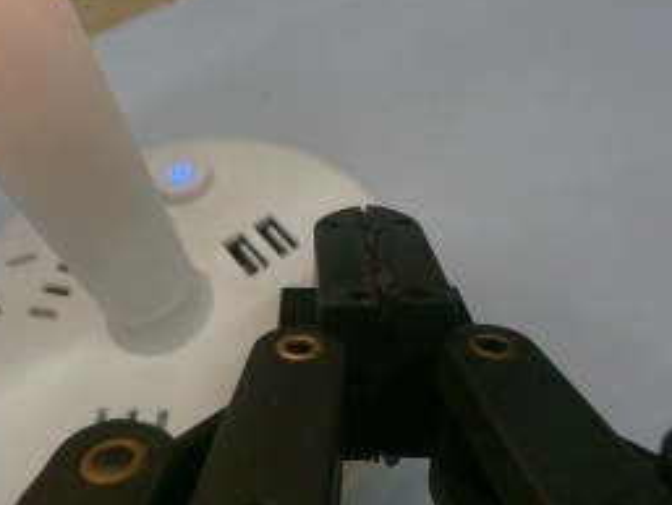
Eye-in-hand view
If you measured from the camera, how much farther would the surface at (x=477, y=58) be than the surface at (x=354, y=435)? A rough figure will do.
14 centimeters
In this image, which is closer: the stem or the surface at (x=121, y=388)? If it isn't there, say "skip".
The stem
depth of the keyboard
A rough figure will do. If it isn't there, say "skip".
skip
